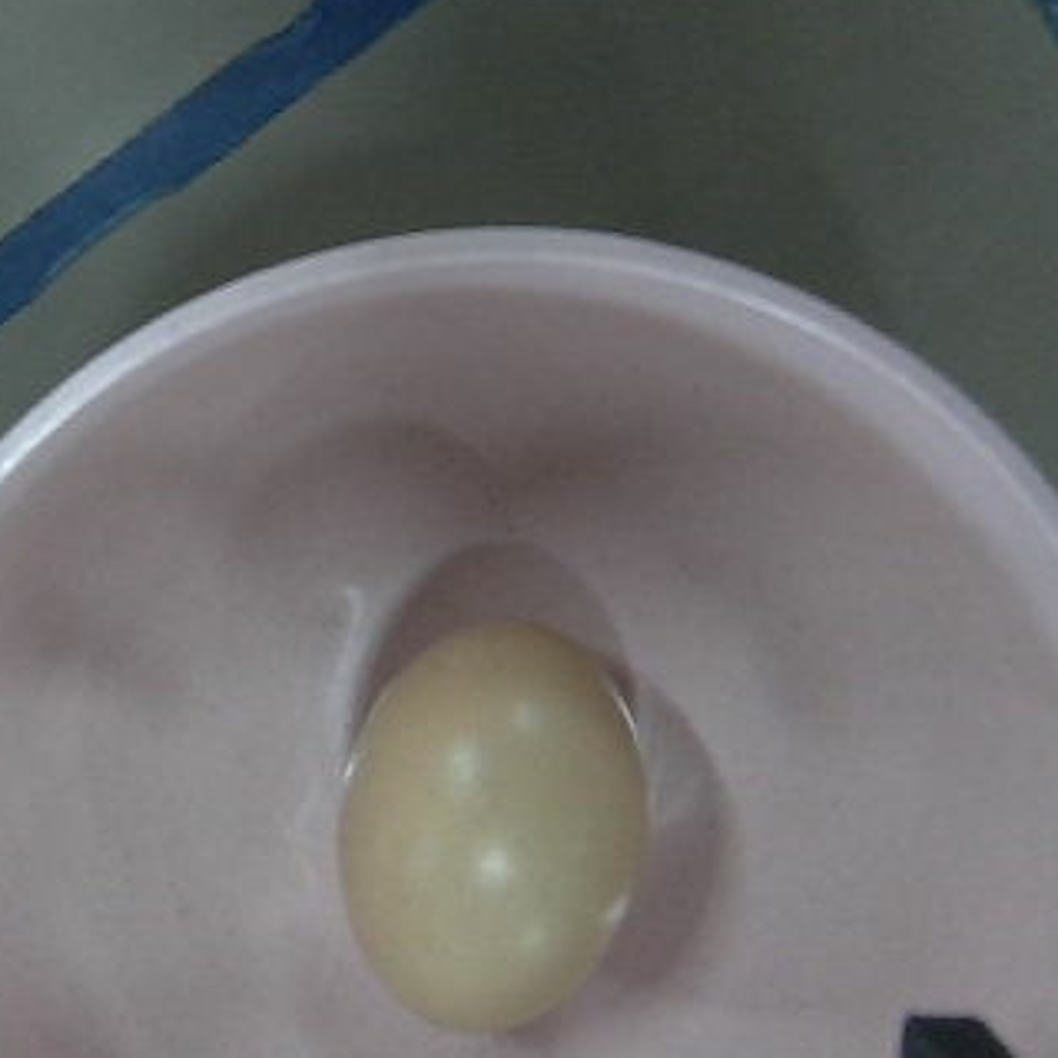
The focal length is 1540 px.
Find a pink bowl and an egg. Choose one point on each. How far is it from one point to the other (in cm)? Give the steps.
Pink bowl: at (631, 446), depth ~ 20.9 cm
Egg: at (499, 794), depth ~ 20.7 cm
Difference across the image ~ 5.0 cm
Depth difference = 20.9 - 20.7 = 0.2 cm
Straight-line distance = sqrt(difference across the image**2 + depth difference**2) = sqrt(5.0**2 + 0.2**2) = 5.0 cm
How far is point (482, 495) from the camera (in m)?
0.222
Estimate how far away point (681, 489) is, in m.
0.212
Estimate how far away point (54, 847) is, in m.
0.209
